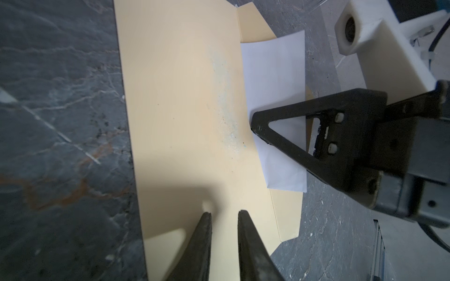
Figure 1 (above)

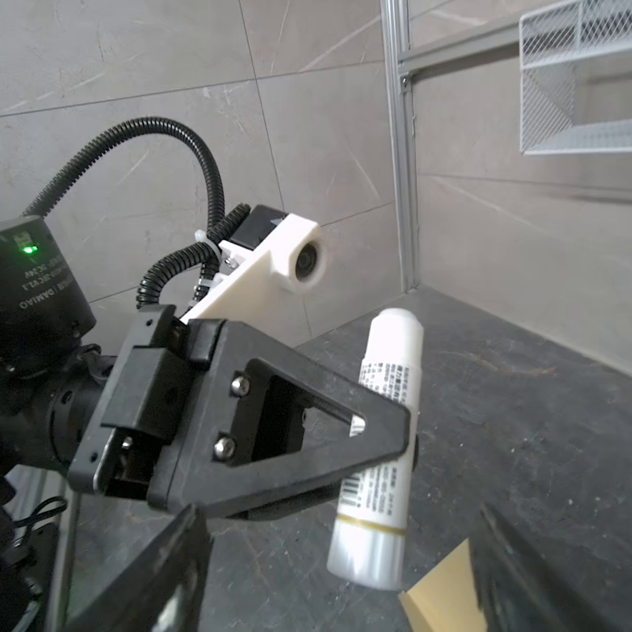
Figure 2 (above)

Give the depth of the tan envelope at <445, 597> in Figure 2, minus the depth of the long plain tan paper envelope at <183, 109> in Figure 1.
21.1 centimetres.
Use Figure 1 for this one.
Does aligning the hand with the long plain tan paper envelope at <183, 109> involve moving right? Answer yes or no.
No.
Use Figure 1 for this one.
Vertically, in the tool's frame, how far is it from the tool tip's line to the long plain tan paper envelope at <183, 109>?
5.5 centimetres up.
